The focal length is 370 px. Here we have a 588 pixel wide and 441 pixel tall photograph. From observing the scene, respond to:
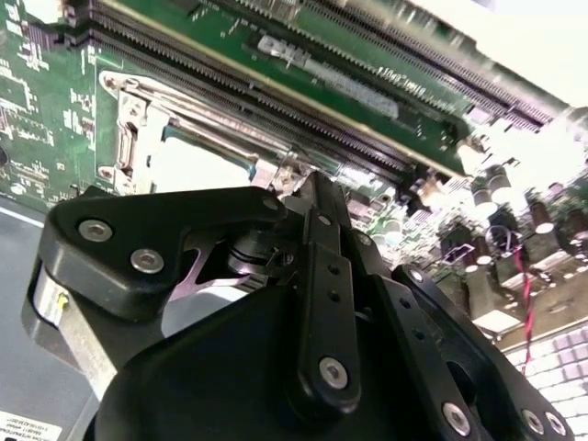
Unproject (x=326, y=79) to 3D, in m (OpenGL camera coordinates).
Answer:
(0.010, 0.042, -0.111)

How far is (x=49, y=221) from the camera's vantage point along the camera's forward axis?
0.07m

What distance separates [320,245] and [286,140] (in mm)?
64

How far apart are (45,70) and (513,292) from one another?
0.23 metres

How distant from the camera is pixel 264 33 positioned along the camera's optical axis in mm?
113

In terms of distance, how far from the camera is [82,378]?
188 millimetres

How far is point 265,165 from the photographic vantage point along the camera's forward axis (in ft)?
0.52

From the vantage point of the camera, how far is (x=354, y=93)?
0.371ft

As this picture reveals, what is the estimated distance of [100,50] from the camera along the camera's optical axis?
139 millimetres

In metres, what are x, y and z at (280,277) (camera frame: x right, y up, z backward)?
(-0.004, -0.019, -0.120)

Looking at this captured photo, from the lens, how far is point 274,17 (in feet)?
0.39

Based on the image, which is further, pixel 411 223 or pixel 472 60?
pixel 411 223

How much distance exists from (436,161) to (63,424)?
0.20m

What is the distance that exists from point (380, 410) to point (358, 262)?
5.0 centimetres

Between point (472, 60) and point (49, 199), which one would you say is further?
point (49, 199)

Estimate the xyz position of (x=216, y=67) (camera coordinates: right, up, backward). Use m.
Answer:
(-0.028, 0.054, -0.131)

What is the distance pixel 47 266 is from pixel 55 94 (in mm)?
121

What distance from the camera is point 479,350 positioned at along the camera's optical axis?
0.10 metres

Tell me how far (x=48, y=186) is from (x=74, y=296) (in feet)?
0.56

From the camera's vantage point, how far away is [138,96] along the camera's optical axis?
146 millimetres

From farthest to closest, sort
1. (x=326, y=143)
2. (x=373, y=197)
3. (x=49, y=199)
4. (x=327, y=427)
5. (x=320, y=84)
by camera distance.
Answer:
1. (x=49, y=199)
2. (x=373, y=197)
3. (x=326, y=143)
4. (x=320, y=84)
5. (x=327, y=427)

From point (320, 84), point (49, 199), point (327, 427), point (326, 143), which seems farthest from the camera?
point (49, 199)

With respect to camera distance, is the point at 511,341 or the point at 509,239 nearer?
the point at 509,239
